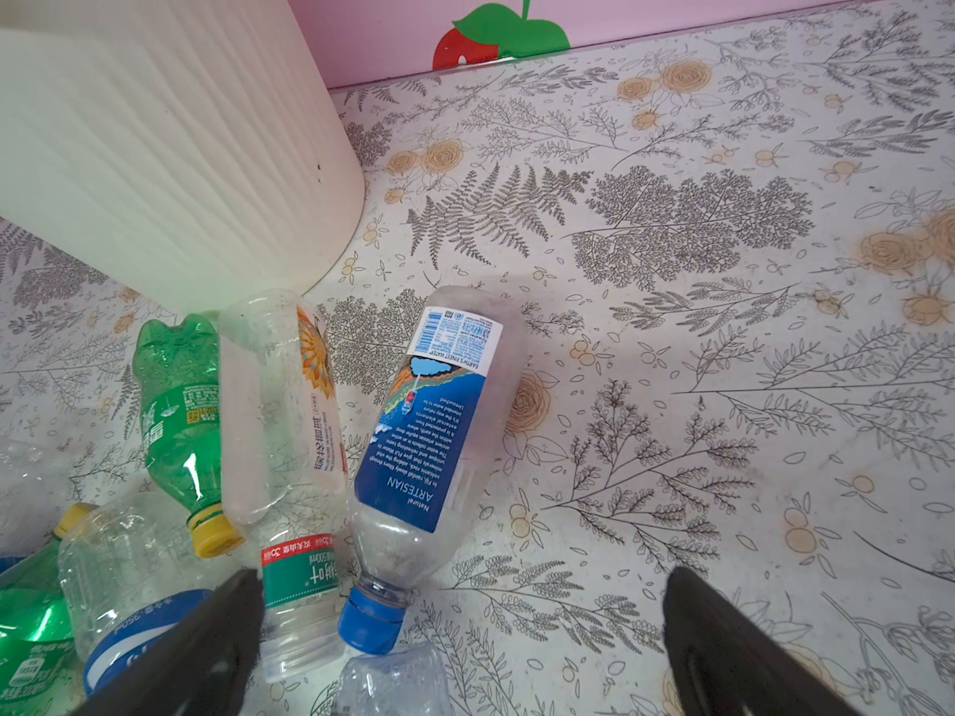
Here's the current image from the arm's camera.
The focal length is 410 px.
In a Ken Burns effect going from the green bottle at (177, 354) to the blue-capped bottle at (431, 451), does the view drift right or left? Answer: Right
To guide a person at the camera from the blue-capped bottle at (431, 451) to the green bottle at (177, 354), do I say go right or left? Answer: Left
